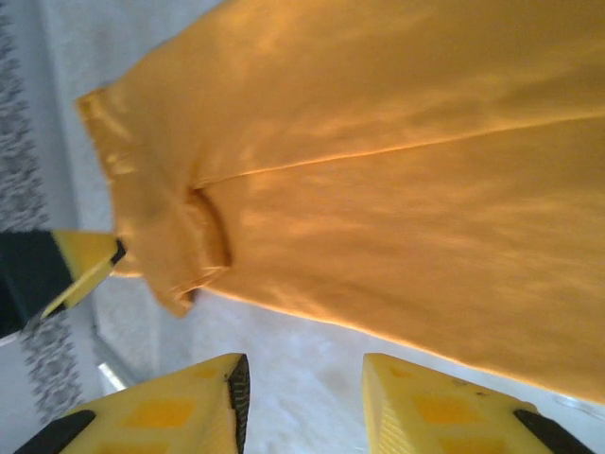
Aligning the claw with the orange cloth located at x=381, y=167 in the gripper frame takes 0.038 m to the right and 0.022 m up.
